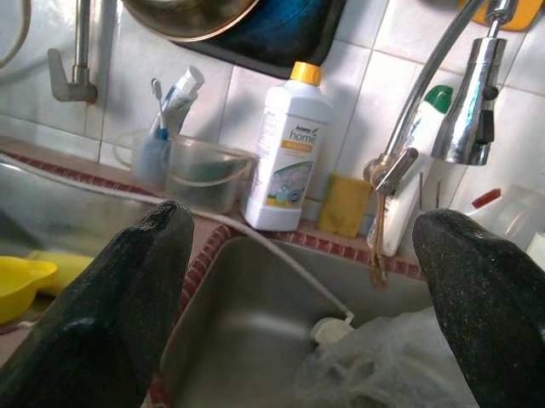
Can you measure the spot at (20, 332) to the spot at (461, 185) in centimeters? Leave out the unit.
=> 56.3
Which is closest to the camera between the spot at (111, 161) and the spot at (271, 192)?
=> spot at (271, 192)
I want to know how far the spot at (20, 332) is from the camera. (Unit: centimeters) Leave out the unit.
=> 21.7
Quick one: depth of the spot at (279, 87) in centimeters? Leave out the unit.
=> 44.8
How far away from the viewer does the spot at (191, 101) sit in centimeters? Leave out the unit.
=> 46.5
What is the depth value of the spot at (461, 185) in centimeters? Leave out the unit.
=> 53.0
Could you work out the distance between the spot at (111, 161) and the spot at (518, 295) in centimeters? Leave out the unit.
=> 60.6
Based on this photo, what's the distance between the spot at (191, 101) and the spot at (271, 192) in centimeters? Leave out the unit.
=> 16.6
